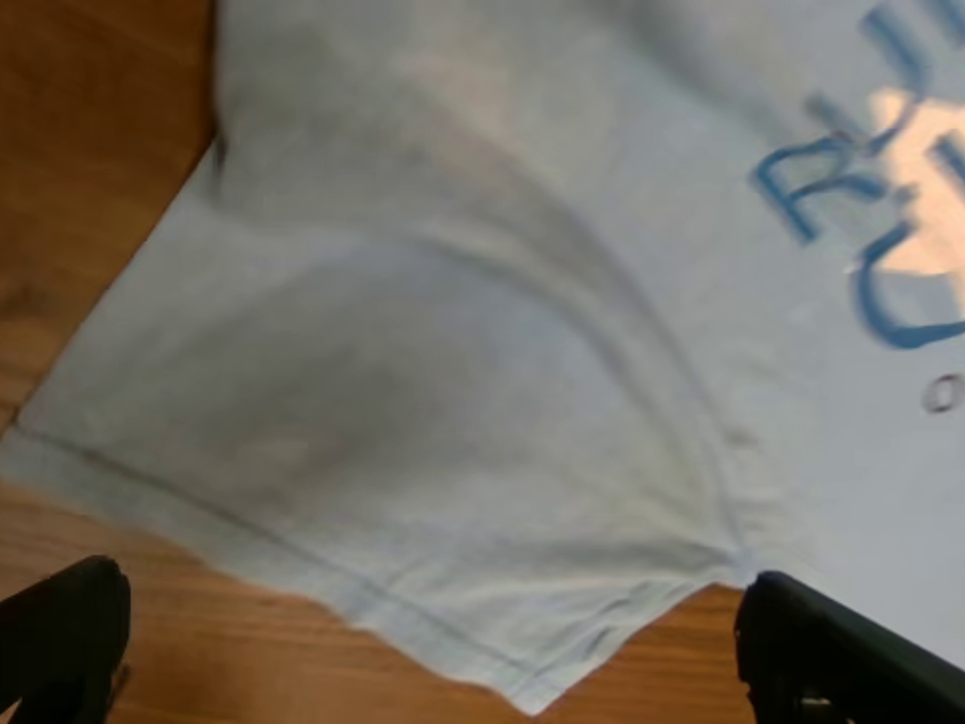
[request] What's the straight-line gap from fingertip to the T-shirt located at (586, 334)?
[reply] 10.9 centimetres
